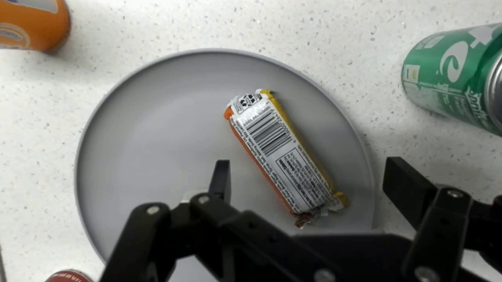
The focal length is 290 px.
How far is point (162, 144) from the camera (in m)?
0.256
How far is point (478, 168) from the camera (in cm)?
23.9
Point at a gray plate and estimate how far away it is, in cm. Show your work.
Position in the image: (157, 136)
Edge pixels: (76, 163), (355, 132)
Span in the image = √((355 − 76)² + (163 − 132)²) = 281 px
Actual span ≈ 24.1 cm
Distance = focal length × actual span / span in the image = 290 × 24.1 / 281 = 24.9 cm
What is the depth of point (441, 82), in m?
0.163
